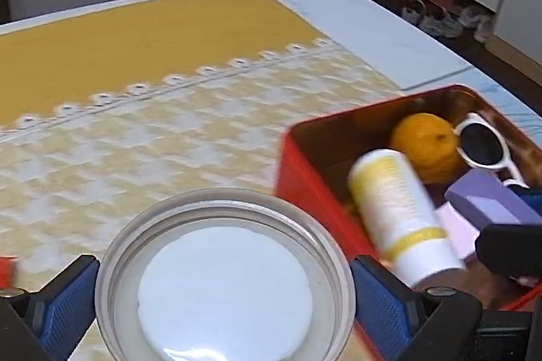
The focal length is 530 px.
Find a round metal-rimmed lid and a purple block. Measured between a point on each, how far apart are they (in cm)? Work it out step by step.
Round metal-rimmed lid: pixel (295, 309), depth ≈ 13.3 cm
Purple block: pixel (478, 195), depth ≈ 16.0 cm
Gap across the image ≈ 7.1 cm
Depth gap = 16.0 - 13.3 = 2.7 cm
Straight-line distance = √(gap across the image² + depth gap²) = √(7.1² + 2.7²) = 7.6 cm
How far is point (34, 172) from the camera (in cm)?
39.1
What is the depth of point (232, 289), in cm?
13.9
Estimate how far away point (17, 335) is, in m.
0.08
